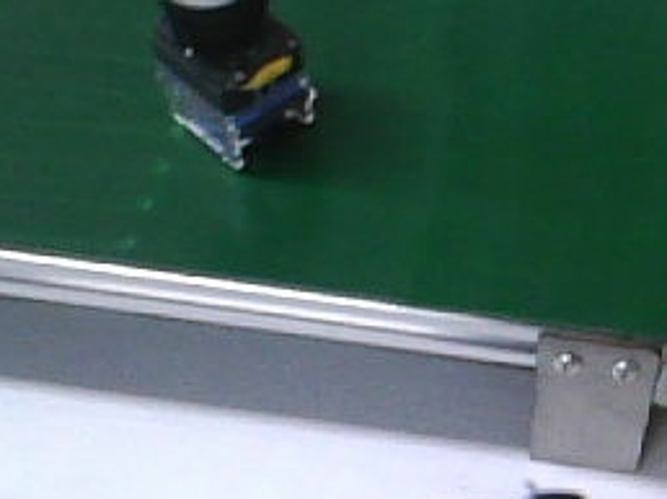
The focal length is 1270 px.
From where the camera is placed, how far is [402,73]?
0.39 metres

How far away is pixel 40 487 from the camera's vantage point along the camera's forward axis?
0.40m

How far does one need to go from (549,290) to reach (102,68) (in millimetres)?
158

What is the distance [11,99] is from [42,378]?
9.0 centimetres

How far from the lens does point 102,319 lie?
435 millimetres

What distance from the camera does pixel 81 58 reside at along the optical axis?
40.8 centimetres

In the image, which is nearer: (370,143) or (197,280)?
(197,280)

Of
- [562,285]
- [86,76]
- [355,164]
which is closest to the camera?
[562,285]

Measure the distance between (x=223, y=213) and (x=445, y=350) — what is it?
74 mm

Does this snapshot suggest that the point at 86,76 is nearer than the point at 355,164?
No

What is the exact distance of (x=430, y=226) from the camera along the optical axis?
35.8 cm

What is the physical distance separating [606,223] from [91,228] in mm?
143

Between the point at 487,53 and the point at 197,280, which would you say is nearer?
the point at 197,280

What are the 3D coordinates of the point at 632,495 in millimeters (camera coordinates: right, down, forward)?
(90, 75, 378)

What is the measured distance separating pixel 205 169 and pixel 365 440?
0.10m

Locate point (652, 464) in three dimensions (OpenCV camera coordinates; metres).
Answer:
(0.098, 0.066, 0.384)

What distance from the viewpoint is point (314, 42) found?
40.5 centimetres

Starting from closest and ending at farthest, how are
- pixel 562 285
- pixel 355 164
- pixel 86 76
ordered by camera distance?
pixel 562 285, pixel 355 164, pixel 86 76

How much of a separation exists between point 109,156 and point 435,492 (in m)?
0.14

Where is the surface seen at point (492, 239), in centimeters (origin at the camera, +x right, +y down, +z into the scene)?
(4.4, -0.3, 35.3)

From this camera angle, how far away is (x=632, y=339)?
0.33 m

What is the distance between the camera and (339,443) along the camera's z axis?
0.40 m

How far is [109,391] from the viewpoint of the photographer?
1.372ft
